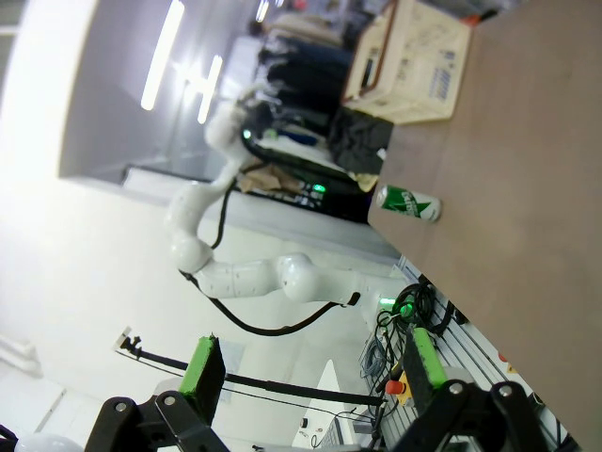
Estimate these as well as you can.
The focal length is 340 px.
The picture puts pixel (178, 334) at a depth of 1.72 m.
The depth at pixel (246, 48) is 2.42 m.
The picture puts pixel (146, 242) at a depth of 1.59 m.
